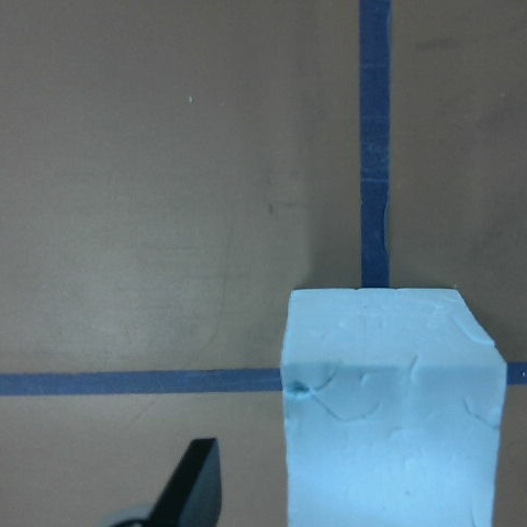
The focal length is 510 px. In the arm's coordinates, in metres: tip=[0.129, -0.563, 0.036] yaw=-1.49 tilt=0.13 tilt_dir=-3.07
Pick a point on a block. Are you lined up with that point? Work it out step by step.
Block: at (393, 373)
Spot straight below the gripper: (371, 447)
Gap right in the image ≈ 0.005 m
Gap up in the image ≈ 0.035 m
Image right, in the arm's axes = (cos(yaw), sin(yaw)) = (cos(-1.49), sin(-1.49)) = (0.081, -0.997)
Image up, in the arm's axes = (-sin(yaw), cos(yaw)) = (0.997, 0.081)
Move = gap right × image right + gap up × image up = 0.005 × (0.081, -0.997) + 0.035 × (0.997, 0.081) = (0.035, -0.002) m
Goal = tip + move = (0.129, -0.563) + (0.035, -0.002) = (0.164, -0.565) m
Length of the move = √(0.035² + (-0.002)²) = 0.035 m
Lined up (within 0.02 m)? 0.035 ≥ 0.02, so no
